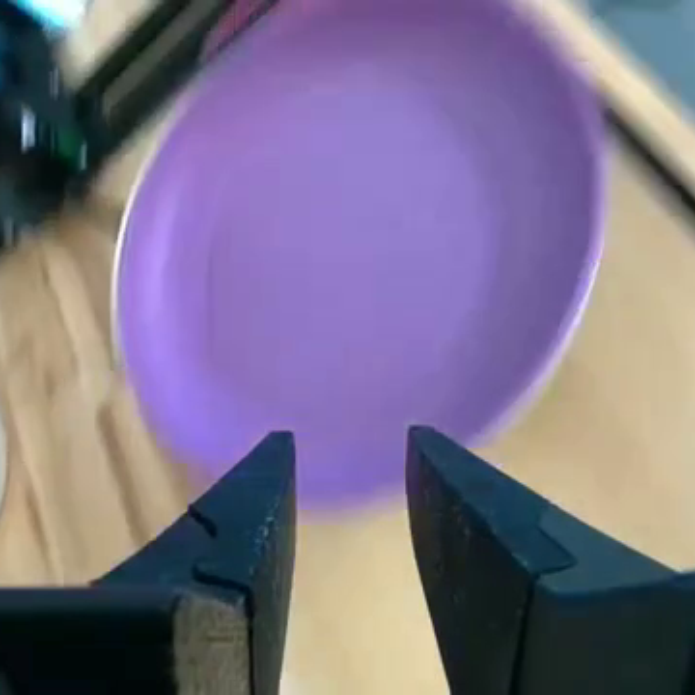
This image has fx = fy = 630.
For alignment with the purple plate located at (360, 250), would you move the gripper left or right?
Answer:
right
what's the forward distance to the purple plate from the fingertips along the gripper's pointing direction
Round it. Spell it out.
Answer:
fifteen centimetres
